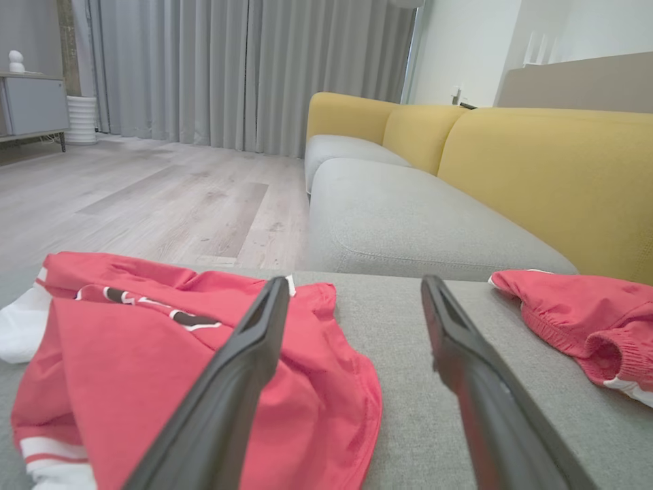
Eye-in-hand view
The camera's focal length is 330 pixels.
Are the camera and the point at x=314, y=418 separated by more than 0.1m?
Yes
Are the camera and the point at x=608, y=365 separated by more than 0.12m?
Yes
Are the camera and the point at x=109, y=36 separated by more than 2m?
Yes
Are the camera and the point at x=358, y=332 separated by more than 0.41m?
No
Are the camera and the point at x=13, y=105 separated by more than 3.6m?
No
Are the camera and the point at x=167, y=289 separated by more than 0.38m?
No
